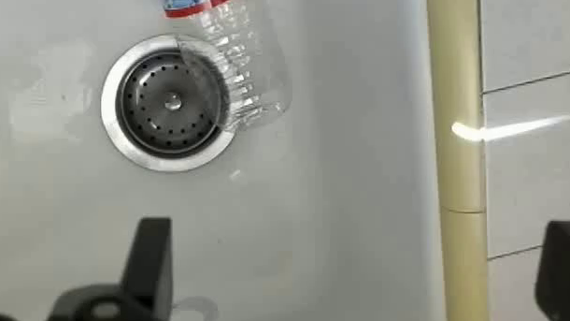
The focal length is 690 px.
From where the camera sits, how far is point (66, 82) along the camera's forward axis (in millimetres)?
473

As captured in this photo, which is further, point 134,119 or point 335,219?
point 335,219

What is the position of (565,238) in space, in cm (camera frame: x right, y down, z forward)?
(6.0, 1.7, 15.5)

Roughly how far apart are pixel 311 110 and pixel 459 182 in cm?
11.3

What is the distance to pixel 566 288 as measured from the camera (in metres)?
0.153

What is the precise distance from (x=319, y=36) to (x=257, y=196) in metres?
0.137

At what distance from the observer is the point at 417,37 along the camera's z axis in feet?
1.431

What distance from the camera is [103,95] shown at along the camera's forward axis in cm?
47.7

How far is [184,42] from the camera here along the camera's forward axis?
46.7cm

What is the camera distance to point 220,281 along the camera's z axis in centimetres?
55.7

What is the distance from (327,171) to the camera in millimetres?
516

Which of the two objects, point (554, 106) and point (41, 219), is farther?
point (41, 219)

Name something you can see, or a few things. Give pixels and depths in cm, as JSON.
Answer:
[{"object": "drain", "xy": [170, 103], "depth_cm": 48.9}]

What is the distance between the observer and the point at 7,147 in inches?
18.88

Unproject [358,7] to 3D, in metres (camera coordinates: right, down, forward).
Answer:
(0.046, -0.098, 0.447)

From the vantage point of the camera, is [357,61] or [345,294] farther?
[345,294]

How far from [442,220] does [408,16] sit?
0.150 meters

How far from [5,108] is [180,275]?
0.622 feet
